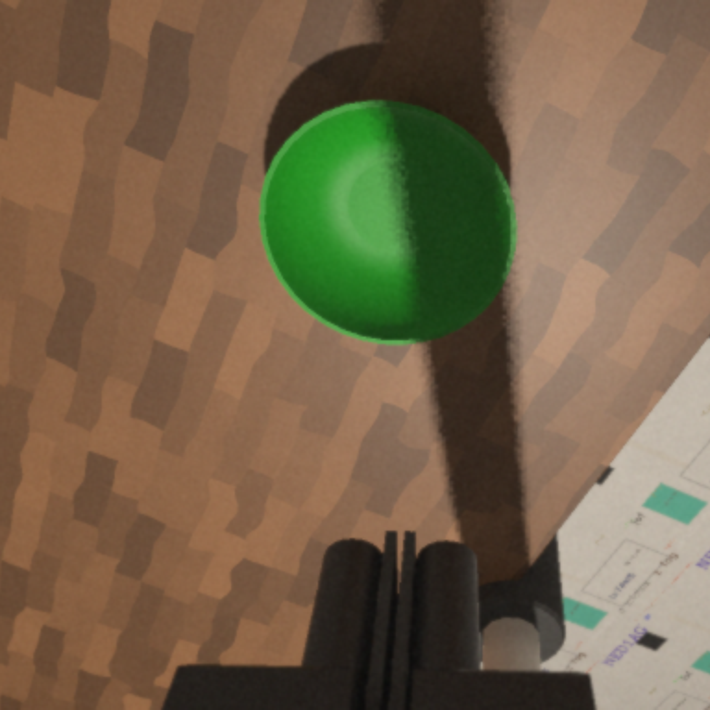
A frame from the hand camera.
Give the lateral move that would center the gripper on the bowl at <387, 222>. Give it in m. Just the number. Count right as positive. -0.033
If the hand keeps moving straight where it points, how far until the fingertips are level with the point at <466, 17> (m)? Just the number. 0.341
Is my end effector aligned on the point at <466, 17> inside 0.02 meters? No.
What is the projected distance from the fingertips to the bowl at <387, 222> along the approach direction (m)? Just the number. 0.341
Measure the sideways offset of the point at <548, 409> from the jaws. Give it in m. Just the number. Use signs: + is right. 0.072
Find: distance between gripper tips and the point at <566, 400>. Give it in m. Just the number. 0.404
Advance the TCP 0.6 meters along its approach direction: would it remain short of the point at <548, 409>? No.
